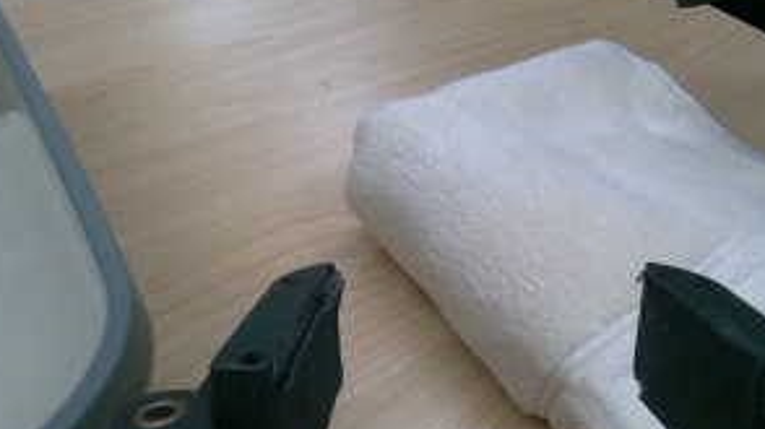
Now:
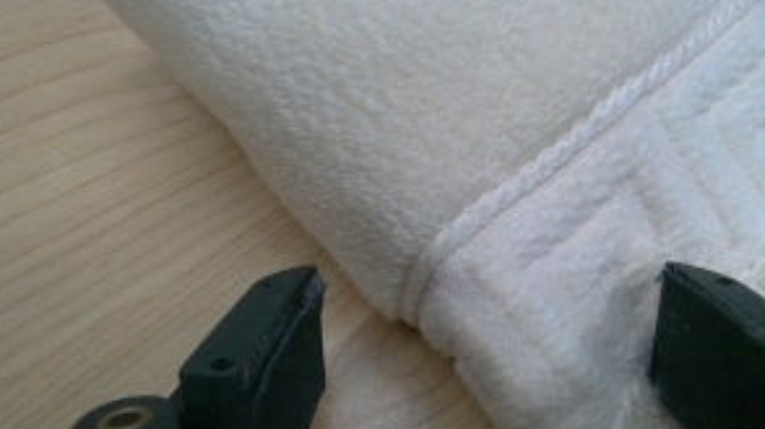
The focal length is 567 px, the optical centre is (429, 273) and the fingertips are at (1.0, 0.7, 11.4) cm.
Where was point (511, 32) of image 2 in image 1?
[607, 252]
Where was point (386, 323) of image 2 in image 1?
[521, 416]
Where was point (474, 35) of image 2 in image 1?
[587, 252]
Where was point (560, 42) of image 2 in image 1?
[634, 259]
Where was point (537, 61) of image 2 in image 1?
[622, 268]
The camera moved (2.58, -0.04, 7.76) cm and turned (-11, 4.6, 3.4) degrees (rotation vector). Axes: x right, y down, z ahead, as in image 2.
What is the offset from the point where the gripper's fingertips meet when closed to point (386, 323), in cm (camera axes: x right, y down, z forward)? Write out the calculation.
In image 1: (521, 416)
Lens distortion: small
Without the rotation = (521, 416) rotated by (11, -4.6, -3.4) degrees = (478, 299)
Shift in x = 478 - 386 = 92 px
Pixels from centre = 478 - 429 = 49 px
Depth = (focal length · move right - pixels from centre · move ahead) / shift = (567 · 2.58 - 49 · 7.76) / 92 = (1462.86 - 380.24) / 92 = 1082.62 / 92 = 11.8 cm
Right of the camera = (x - centre x) · depth / focal length = (386 - 429) · 11.8 / 567 = -0.9 cm
Down from the camera = (y - centre y) · depth / focal length = (323 - 273) · 11.8 / 567 = 1.0 cm
From the fingertips = (right, down, depth) - fingertips = (-0.9, 1.0, 11.8) - (1.0, 0.7, 11.4) = (-1.9, 0.3, 0.4) cm
Between the fingers? yes
